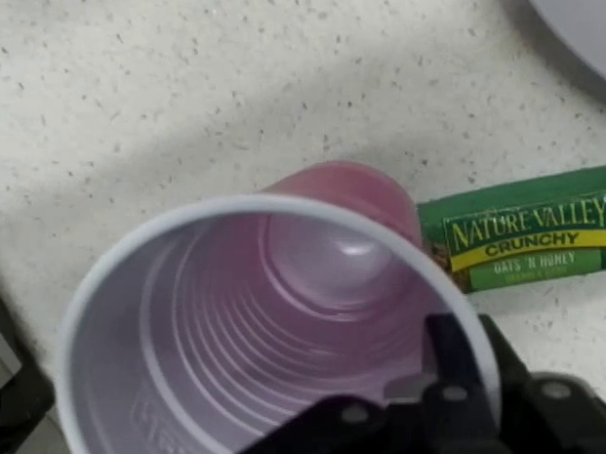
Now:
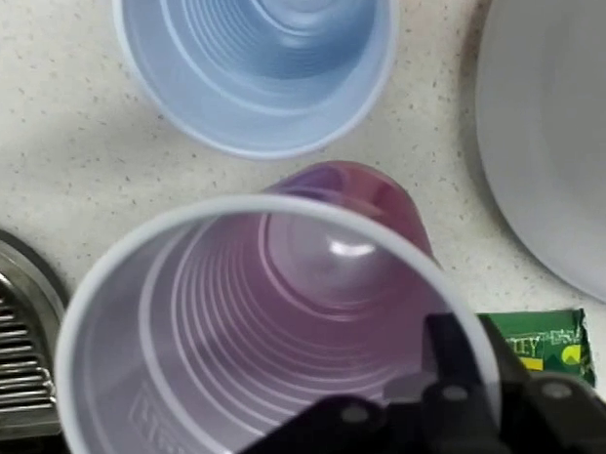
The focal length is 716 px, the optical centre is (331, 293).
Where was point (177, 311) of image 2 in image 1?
moved
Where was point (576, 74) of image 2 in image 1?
out of view
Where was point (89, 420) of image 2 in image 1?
moved
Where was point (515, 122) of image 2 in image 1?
out of view
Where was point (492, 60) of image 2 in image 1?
out of view
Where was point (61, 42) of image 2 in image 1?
out of view
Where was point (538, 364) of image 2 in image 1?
out of view
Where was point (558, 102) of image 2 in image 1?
out of view
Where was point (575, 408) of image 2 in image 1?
on the gripper
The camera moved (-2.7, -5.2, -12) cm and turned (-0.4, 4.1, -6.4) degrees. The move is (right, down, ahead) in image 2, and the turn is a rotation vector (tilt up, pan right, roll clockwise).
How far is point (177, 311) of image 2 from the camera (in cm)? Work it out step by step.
Same point in image 1: it moved, so can't triangulate
Depth by eye: about 19.7 cm
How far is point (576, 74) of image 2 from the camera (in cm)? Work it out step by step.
Same point in image 1: out of view, so can't triangulate
Depth by eye: about 34.0 cm
